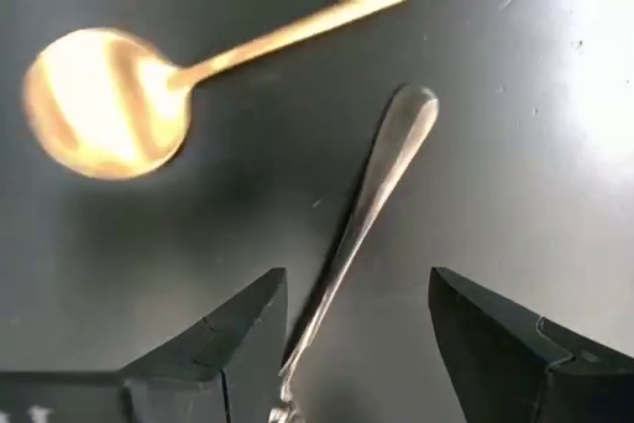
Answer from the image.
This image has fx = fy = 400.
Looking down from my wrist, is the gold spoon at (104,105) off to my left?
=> Yes.
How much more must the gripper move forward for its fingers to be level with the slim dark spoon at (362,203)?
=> 50 mm.
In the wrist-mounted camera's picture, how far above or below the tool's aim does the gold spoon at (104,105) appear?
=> Up by 46 mm.
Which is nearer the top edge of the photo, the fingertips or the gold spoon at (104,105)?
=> The gold spoon at (104,105).
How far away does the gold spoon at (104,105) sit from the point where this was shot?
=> 121 mm.
